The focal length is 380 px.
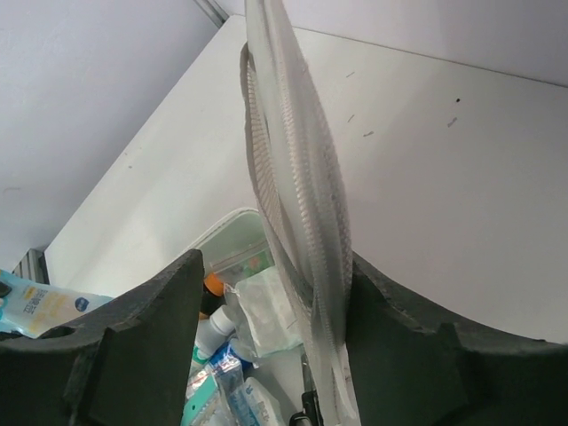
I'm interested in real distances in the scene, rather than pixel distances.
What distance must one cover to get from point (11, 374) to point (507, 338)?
77 mm

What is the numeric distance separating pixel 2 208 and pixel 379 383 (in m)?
1.002

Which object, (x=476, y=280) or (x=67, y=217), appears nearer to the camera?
(x=476, y=280)

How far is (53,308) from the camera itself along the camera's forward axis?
16.68 inches

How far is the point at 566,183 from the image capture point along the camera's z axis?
32.6 centimetres

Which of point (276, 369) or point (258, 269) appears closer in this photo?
point (276, 369)

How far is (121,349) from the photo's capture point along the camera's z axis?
0.221 ft

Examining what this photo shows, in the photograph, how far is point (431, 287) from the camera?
350 millimetres

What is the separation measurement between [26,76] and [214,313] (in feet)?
2.200

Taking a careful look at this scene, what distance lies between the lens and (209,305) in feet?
1.472

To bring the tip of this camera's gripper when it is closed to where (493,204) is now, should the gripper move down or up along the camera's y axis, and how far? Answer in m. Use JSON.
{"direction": "up", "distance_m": 0.025}

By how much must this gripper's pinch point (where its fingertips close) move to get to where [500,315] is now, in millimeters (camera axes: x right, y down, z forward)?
(181, 65, 161)

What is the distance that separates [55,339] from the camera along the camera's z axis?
2.59 inches

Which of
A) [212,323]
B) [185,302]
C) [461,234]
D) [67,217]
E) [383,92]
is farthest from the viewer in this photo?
[67,217]

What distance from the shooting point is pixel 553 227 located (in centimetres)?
31.7

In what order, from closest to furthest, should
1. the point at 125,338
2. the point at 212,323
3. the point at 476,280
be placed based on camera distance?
1. the point at 125,338
2. the point at 476,280
3. the point at 212,323

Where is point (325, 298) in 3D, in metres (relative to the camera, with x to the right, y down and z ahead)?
(0.012, 0.025, 0.112)

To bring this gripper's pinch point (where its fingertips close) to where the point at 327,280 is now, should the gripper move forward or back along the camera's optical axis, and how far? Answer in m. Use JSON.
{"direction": "back", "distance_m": 0.039}

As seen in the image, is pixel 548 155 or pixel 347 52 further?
pixel 347 52

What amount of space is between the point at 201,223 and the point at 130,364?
520 millimetres

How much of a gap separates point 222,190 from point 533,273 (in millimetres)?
414

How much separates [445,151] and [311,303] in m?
0.341

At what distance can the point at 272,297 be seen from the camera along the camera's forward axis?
16.29 inches

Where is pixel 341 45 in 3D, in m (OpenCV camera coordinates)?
(0.086, -0.253, 0.577)

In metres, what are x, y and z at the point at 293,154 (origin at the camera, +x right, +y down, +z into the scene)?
(0.002, -0.015, 0.101)

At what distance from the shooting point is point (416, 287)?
357 millimetres

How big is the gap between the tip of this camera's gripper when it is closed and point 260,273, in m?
0.281
